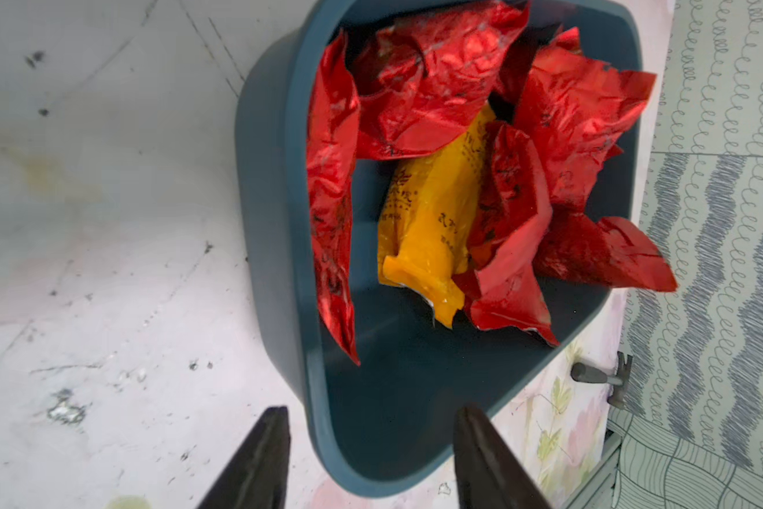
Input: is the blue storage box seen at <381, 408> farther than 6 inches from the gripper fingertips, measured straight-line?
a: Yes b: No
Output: b
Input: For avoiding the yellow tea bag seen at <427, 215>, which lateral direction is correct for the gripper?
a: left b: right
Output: a
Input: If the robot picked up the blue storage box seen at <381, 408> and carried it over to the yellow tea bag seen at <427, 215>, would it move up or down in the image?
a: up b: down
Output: a
